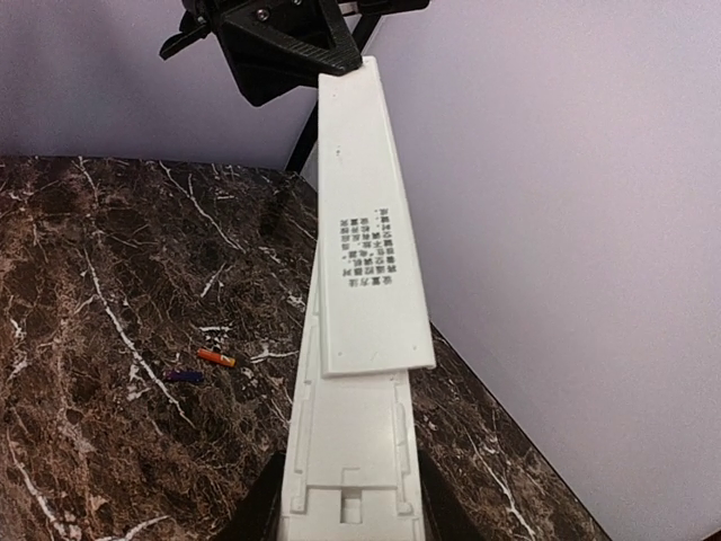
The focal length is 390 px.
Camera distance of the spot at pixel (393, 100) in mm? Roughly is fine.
755
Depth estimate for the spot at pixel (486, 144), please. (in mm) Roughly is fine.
623
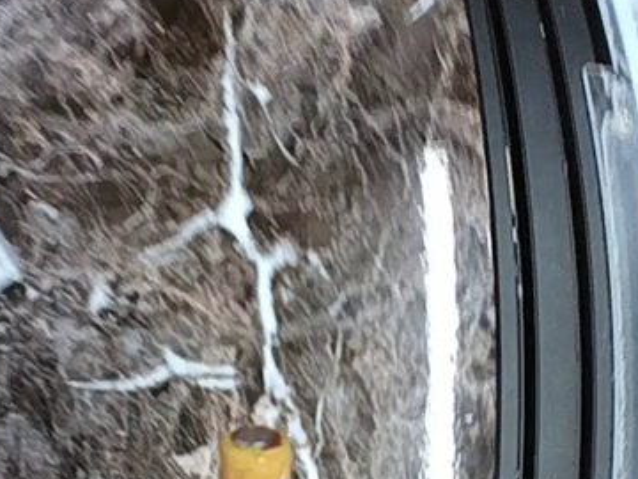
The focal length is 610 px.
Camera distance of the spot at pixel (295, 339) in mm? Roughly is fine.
245
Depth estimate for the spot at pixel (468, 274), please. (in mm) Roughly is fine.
257
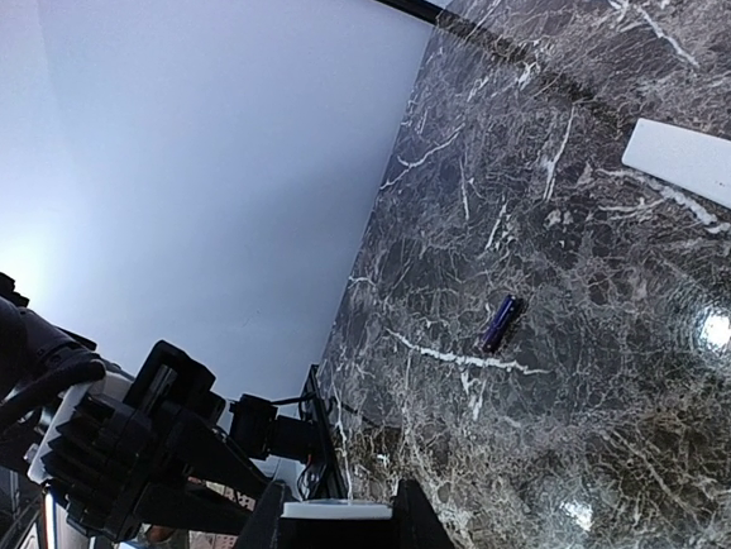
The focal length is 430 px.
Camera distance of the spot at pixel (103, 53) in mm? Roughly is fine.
624
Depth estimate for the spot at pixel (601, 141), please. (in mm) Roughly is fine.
230
